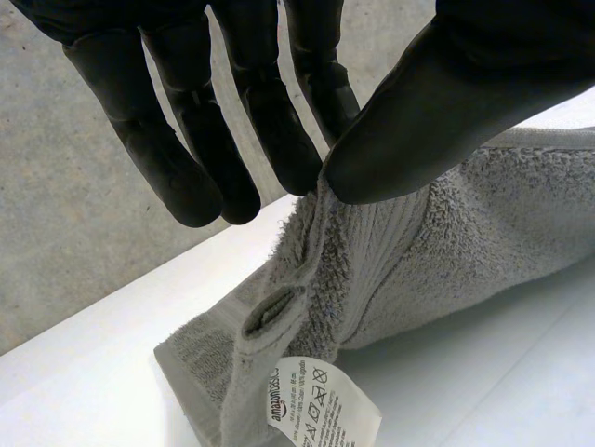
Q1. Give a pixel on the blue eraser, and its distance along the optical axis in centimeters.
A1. Not found

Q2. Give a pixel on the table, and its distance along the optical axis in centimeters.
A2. (483, 373), 23.8 centimetres

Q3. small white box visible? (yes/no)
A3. No

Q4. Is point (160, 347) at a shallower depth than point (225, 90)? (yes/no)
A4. Yes

